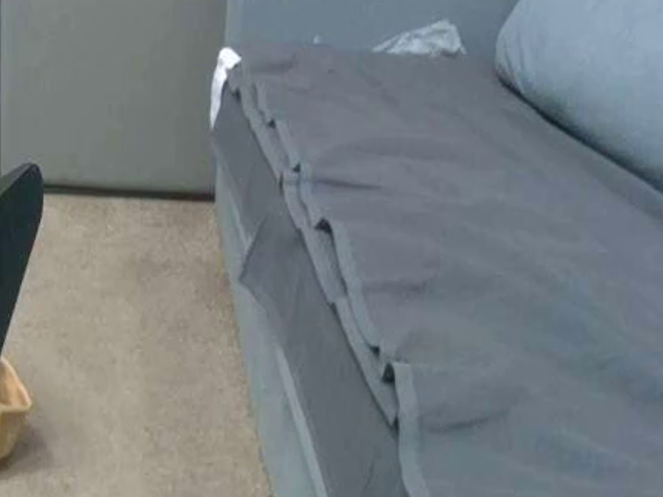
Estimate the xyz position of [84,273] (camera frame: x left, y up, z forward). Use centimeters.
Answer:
(37.7, -2.8, 113.7)

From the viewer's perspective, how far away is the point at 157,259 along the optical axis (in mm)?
1206

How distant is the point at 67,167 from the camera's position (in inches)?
53.16

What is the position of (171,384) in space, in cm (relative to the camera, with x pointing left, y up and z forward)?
(20.4, -12.9, 96.2)

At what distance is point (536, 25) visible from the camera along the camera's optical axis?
946 millimetres

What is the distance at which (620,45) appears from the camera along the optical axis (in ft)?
2.629

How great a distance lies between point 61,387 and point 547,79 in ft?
2.117

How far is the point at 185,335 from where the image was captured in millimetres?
1047

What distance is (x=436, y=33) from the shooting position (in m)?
1.208

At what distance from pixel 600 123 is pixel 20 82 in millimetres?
965

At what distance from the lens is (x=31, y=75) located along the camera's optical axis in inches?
50.44

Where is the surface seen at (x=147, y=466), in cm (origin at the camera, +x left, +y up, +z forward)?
(20.3, -18.0, 84.0)

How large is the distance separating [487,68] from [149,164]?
64.2 centimetres

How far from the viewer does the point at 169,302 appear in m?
1.111

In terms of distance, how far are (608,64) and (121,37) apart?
83.9cm

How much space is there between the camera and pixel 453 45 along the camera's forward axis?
3.898ft
